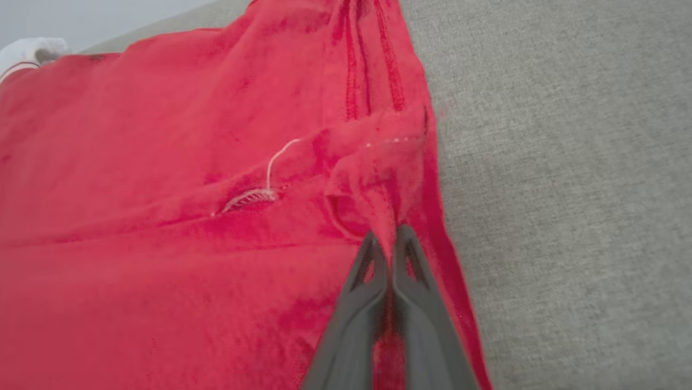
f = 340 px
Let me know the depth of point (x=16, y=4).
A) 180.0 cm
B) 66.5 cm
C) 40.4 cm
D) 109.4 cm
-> C
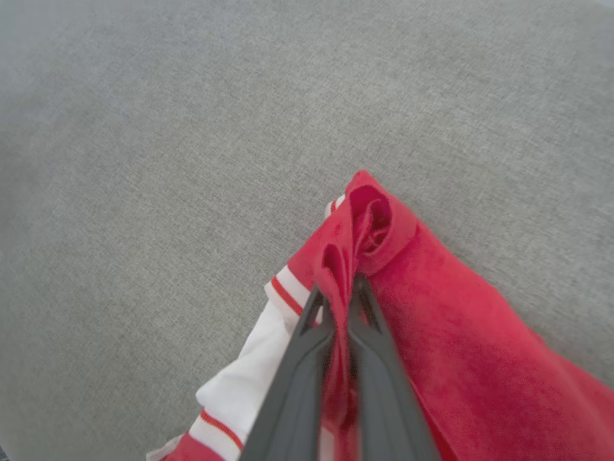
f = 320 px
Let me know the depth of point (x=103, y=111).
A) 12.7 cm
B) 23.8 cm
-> B
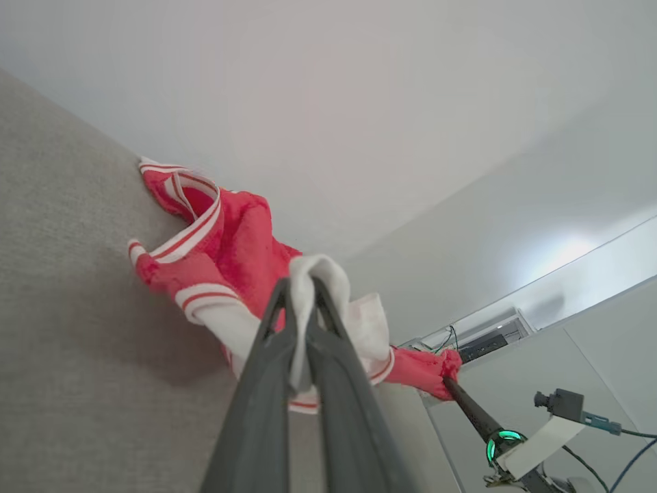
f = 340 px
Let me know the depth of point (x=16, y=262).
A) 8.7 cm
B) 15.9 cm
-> B
